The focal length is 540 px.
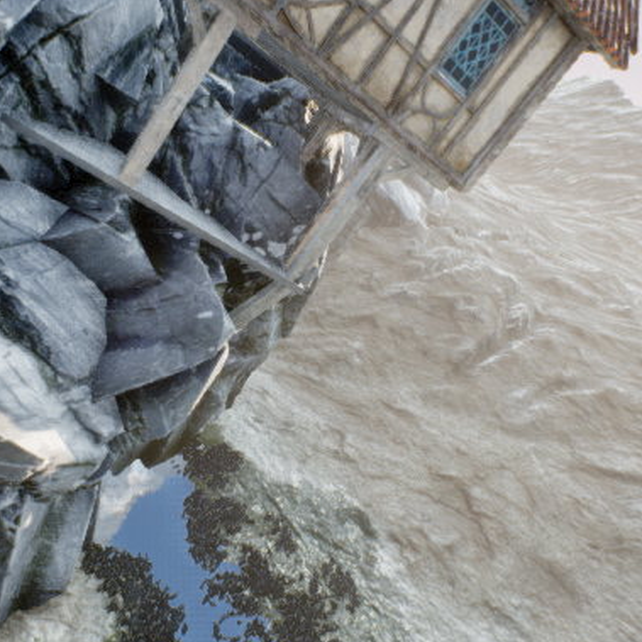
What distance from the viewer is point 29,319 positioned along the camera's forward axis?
750cm

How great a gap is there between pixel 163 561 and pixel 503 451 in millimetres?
16334

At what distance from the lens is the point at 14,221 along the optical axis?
7.68 m

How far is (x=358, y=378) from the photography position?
81.6 feet

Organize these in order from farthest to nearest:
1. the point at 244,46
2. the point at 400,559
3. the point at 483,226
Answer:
the point at 483,226 > the point at 400,559 > the point at 244,46

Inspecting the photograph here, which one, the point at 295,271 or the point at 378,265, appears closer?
the point at 295,271

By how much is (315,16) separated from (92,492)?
8868 millimetres

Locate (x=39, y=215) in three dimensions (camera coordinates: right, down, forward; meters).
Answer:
(-4.35, -1.63, 8.05)

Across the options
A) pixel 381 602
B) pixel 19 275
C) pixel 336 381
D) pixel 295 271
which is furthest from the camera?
pixel 336 381

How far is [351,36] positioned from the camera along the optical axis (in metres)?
7.74

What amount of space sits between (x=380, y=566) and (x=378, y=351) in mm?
12437

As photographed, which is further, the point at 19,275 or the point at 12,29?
the point at 19,275

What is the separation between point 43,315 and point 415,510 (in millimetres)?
14674

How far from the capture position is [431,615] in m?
15.4

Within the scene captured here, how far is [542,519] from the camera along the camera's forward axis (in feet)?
70.0

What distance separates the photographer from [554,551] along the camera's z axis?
797 inches

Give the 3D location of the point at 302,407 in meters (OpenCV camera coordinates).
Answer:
(-0.78, 3.32, 21.25)

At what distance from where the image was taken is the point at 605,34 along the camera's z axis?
846cm

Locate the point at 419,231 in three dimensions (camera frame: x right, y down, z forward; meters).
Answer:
(6.54, -6.12, 36.73)

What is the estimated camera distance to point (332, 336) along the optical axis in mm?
26578

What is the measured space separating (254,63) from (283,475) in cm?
1211

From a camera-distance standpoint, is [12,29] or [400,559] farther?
[400,559]

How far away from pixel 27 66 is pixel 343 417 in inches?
680
